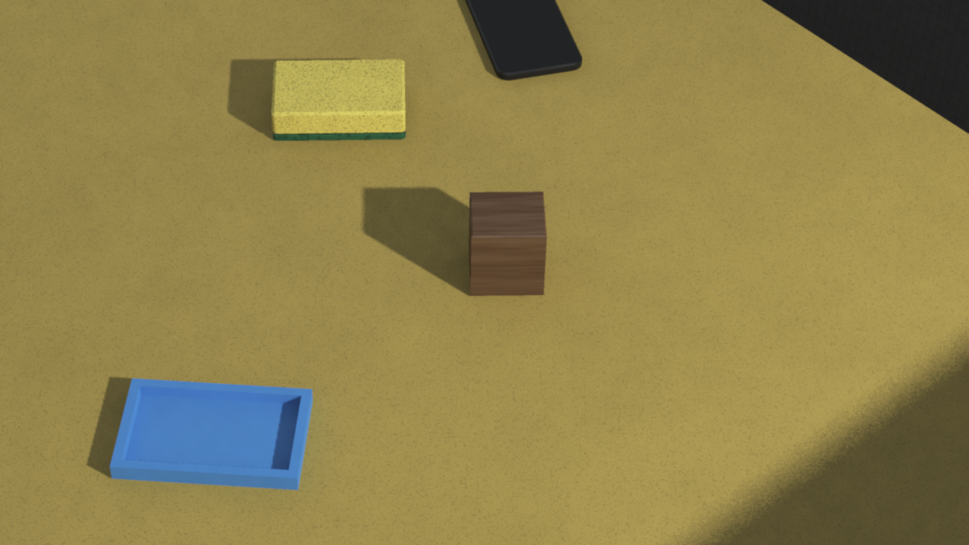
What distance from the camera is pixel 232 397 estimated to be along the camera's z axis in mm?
1334

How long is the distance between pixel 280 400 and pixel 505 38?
407 mm

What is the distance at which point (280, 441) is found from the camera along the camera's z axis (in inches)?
51.62

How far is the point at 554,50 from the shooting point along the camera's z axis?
5.223 ft

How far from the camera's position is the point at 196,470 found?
4.205 feet

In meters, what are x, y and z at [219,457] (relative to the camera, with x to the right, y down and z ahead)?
(-0.168, 0.117, 1.301)

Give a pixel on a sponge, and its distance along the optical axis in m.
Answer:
(338, 100), 1.515 m

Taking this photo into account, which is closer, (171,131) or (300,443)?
(300,443)

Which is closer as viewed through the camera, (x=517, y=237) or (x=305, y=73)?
(x=517, y=237)

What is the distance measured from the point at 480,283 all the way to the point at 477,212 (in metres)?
0.05

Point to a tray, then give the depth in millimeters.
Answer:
(213, 434), 1315 millimeters

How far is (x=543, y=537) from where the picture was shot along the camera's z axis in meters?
1.26

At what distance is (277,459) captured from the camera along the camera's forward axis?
130.1cm

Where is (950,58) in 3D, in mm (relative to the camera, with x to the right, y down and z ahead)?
(437, -201, 1924)

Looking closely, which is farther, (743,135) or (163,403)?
(743,135)

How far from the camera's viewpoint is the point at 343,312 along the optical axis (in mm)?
1398

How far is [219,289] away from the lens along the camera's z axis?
141.2 cm

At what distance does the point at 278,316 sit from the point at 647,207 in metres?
0.28

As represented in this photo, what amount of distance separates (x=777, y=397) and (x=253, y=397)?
0.34 m
